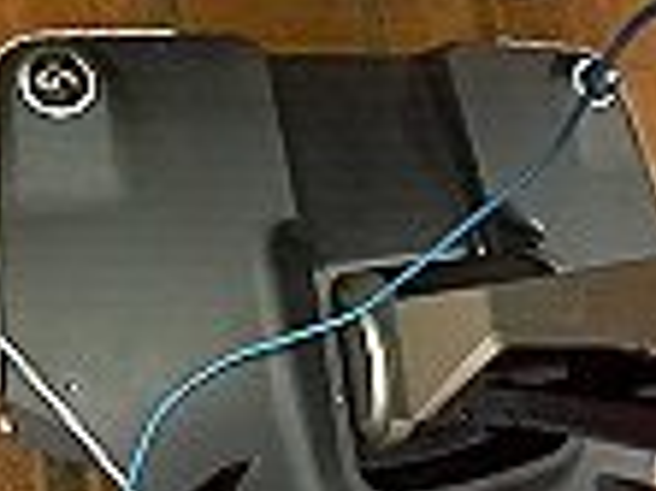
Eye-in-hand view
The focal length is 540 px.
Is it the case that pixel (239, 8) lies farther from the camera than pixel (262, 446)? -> Yes
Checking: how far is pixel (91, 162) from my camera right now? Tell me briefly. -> Pixel (91, 162) is at a depth of 411 millimetres.
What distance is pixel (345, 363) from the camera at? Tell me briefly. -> Pixel (345, 363) is at a depth of 368 millimetres.
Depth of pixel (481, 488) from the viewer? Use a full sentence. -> Seen from the camera, pixel (481, 488) lies at a depth of 392 millimetres.
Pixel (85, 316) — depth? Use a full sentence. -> In this image, the depth of pixel (85, 316) is roughly 377 millimetres.
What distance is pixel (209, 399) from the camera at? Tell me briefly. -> The image puts pixel (209, 399) at a depth of 372 millimetres.
